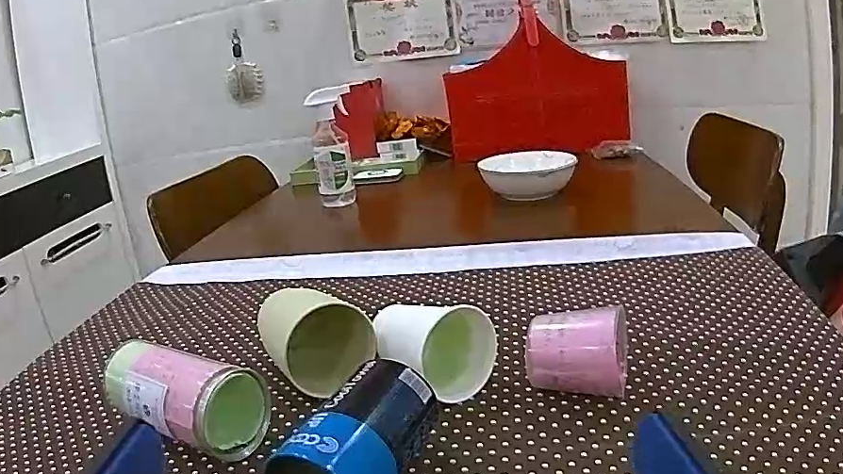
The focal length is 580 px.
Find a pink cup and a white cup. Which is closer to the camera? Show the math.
Pink cup: at (577, 349), depth ≈ 39.0 cm
White cup: at (438, 349), depth ≈ 44.3 cm
Depths: 39.0 < 44.3
Closer: pink cup
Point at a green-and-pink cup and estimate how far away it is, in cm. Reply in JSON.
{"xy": [189, 393], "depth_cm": 37.7}
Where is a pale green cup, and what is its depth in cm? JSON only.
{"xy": [316, 339], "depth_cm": 47.3}
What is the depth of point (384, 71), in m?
1.473
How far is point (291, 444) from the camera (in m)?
0.305
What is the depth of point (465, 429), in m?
0.401
